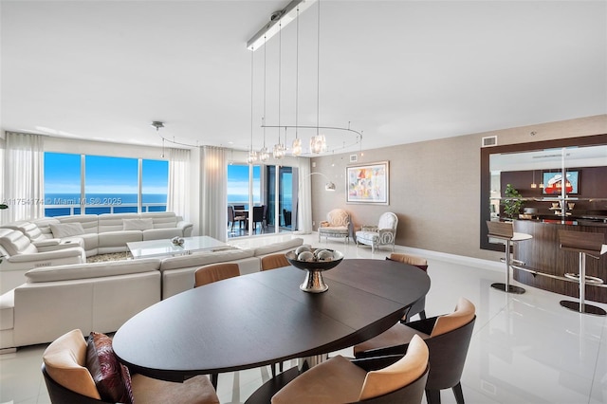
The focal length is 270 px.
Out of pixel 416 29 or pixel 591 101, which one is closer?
pixel 416 29

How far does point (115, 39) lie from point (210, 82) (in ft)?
3.37

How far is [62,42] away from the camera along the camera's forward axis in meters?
2.38

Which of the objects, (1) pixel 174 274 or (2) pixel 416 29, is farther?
(1) pixel 174 274

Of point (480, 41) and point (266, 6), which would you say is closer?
point (266, 6)

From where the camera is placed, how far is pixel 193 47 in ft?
8.13

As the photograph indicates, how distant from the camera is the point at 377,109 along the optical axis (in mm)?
4125

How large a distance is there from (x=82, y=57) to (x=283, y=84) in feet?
6.53

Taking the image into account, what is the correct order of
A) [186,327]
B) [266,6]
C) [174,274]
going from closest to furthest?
[186,327]
[266,6]
[174,274]

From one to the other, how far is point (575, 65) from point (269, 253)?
3.82 m

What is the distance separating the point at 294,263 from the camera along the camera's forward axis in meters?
1.79

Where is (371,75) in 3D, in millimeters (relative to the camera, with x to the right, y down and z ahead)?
(745, -1390, 2992)

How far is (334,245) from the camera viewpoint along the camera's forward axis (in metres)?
7.63

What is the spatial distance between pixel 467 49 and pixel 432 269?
12.5 ft

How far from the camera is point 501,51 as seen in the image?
2.50 m

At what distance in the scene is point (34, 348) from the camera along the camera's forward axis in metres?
2.53

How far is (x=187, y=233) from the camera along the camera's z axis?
22.1ft

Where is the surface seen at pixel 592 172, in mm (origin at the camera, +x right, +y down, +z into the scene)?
(4616, -478, 4355)

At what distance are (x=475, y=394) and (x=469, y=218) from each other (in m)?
4.42

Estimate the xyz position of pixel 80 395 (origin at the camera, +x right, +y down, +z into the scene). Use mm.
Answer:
(-779, 677, 951)

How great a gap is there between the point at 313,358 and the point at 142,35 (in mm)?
2819

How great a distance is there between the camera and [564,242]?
11.4 feet

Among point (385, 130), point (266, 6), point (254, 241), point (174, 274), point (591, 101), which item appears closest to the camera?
point (266, 6)
